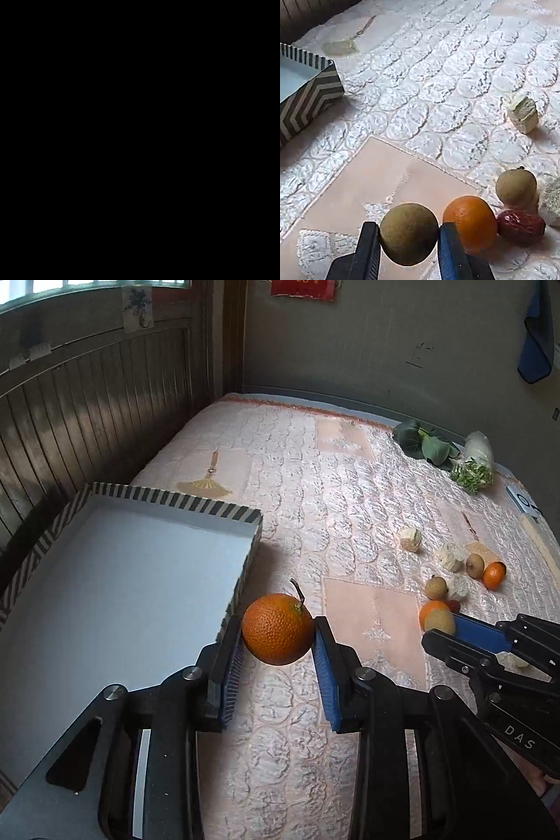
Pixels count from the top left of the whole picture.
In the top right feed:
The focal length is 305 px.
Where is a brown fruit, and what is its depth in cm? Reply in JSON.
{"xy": [408, 233], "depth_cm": 11.6}
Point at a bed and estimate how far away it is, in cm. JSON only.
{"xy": [450, 62], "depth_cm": 29.1}
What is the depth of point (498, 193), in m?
0.174
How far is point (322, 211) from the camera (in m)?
0.203
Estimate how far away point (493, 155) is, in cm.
20.7
